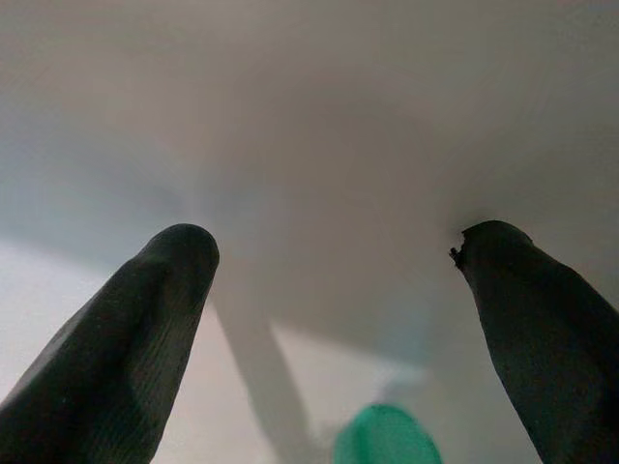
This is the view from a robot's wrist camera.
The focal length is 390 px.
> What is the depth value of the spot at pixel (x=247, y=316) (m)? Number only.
0.116
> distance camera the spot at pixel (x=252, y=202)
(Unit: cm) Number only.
9.7
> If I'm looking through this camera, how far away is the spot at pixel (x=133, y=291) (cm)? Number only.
6.5
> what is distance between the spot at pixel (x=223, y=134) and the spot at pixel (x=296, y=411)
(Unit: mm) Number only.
95
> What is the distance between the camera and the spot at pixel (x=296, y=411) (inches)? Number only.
5.2
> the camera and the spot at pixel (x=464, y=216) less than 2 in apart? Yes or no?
no
